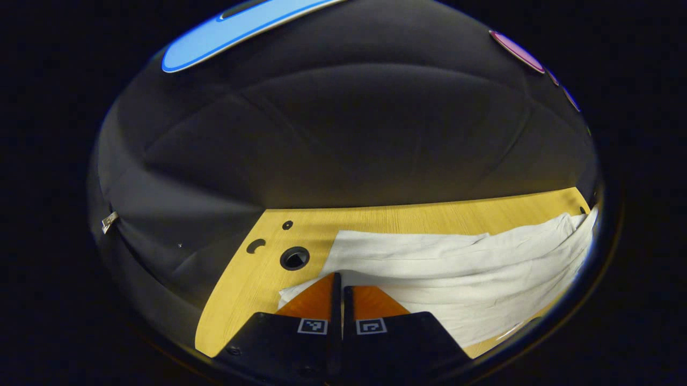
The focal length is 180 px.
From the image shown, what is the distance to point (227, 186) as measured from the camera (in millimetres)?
260

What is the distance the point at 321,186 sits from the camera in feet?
0.817

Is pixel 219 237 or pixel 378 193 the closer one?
pixel 378 193

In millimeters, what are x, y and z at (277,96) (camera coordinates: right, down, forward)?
(-62, -108, 127)

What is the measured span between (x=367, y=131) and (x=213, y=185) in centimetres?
29.1

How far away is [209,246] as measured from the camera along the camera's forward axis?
34.9 cm

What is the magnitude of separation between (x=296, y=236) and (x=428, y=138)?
0.276m

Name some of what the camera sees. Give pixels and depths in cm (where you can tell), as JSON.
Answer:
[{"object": "trousers", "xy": [456, 268]}, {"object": "table", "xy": [429, 214], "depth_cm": 27.4}]

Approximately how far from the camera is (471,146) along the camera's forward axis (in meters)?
0.151

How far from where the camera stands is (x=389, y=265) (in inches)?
8.27

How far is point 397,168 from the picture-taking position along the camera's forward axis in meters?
0.200

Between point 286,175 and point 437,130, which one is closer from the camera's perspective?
point 437,130

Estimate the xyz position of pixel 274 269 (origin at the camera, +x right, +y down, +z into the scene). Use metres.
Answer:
(-0.115, 0.138, 0.246)

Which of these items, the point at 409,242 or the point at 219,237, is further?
the point at 219,237

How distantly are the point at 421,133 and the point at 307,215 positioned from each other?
0.265 meters

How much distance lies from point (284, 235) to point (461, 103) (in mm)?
354

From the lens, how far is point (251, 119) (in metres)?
0.148

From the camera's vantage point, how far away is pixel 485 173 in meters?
0.187
